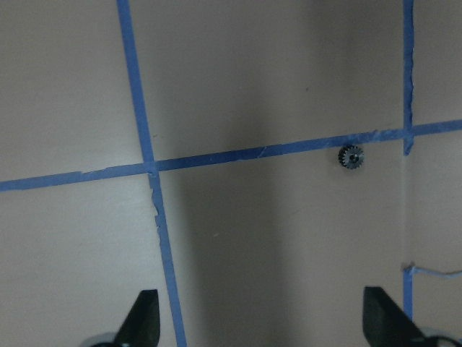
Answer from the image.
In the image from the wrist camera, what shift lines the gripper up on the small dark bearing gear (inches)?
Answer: 4 in to the right, 2 in up
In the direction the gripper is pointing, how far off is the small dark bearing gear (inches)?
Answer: 6 in
